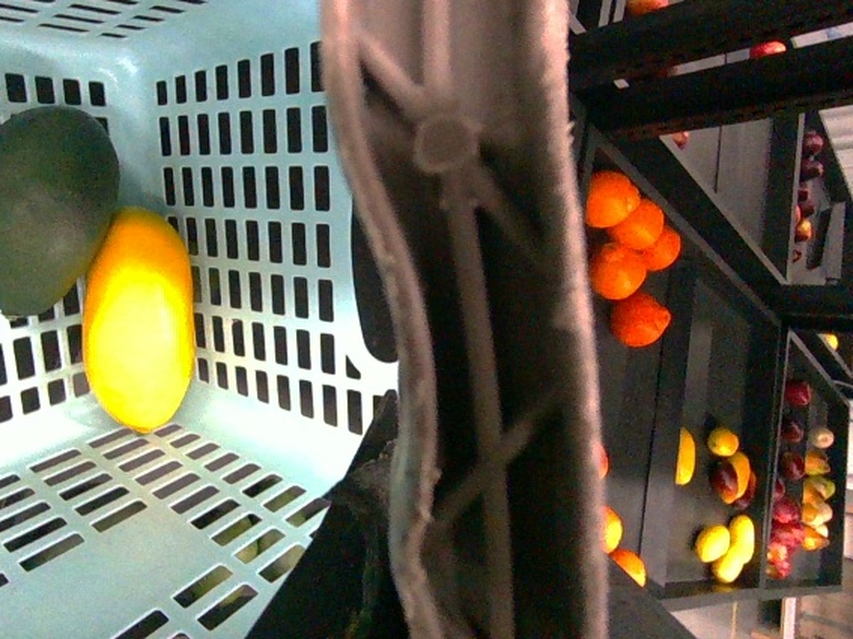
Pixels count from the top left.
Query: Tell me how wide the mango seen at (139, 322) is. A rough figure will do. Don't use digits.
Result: Five centimetres.
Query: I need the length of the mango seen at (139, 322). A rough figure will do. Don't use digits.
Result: Twelve centimetres.
